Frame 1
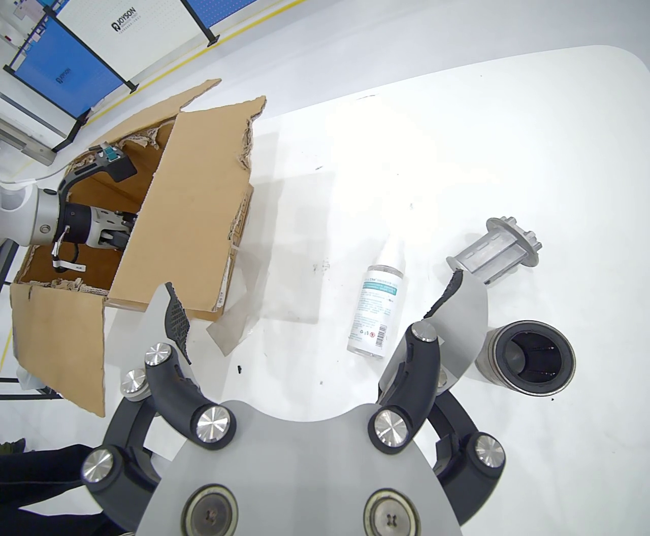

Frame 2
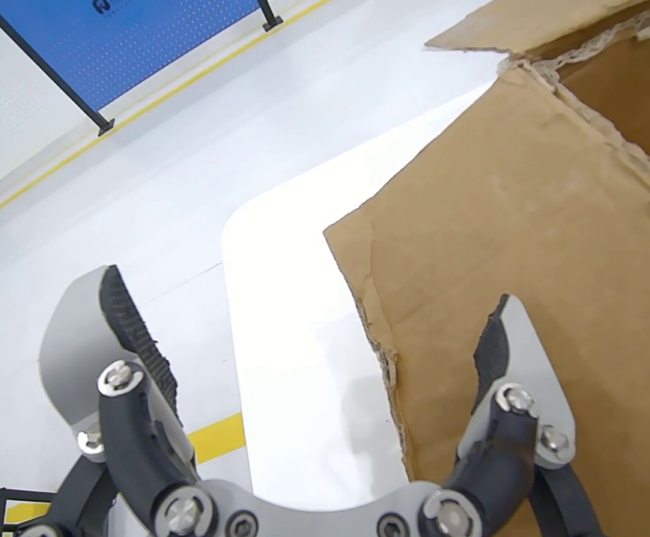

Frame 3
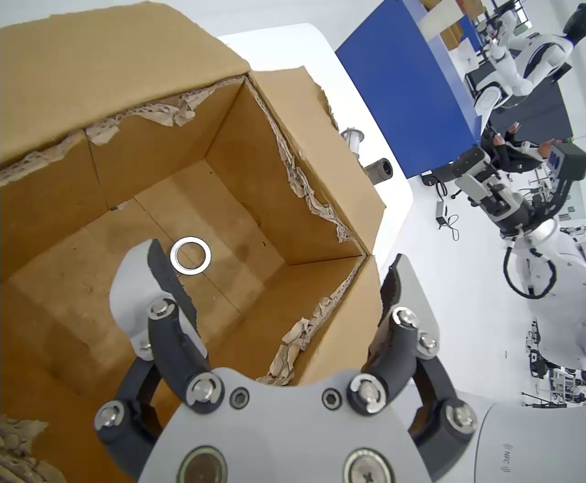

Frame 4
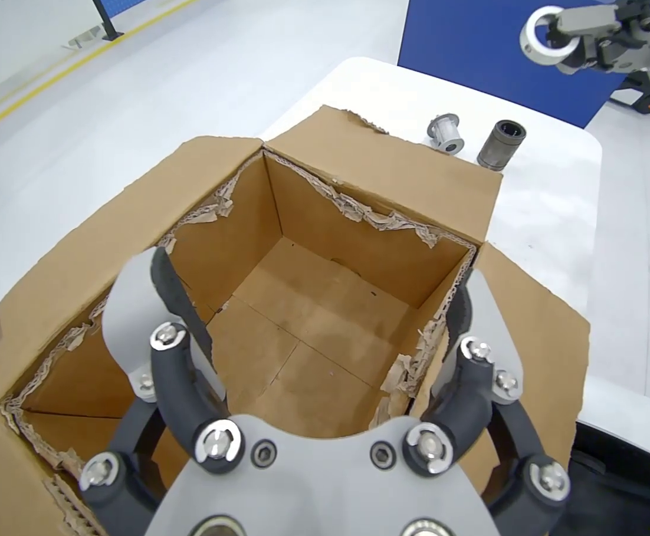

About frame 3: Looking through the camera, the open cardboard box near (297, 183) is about 9.4 inches away.
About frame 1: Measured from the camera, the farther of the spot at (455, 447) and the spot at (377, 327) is the spot at (377, 327).
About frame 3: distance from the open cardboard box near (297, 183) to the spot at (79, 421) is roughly 11.4 inches
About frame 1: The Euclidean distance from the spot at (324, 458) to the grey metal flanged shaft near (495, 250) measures 9.3 inches.
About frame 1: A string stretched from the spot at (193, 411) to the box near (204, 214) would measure 7.6 inches.
